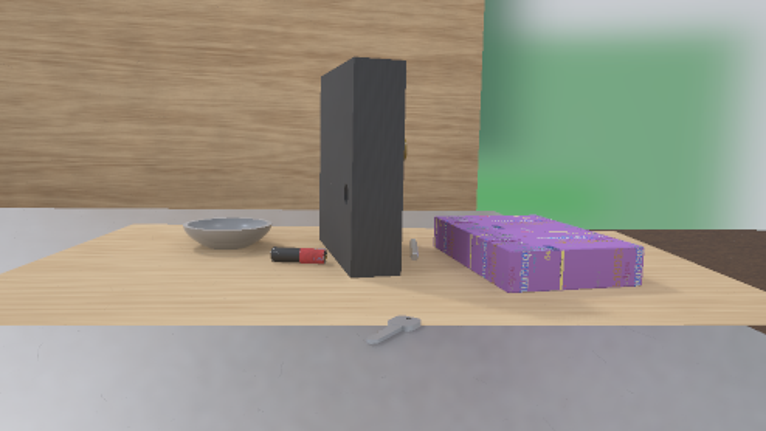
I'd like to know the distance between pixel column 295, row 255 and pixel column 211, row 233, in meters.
0.096
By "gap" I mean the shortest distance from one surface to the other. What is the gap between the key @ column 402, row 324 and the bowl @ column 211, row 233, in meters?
0.257
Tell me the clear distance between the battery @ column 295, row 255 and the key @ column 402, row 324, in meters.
0.172
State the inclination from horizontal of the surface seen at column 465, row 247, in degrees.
90
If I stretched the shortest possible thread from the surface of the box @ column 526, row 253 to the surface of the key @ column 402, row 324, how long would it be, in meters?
0.106
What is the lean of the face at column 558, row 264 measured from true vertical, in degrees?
0
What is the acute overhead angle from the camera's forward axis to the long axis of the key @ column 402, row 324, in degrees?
33
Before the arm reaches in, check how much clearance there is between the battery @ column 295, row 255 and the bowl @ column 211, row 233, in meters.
0.047
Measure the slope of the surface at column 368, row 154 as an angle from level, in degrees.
90
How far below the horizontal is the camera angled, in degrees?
8
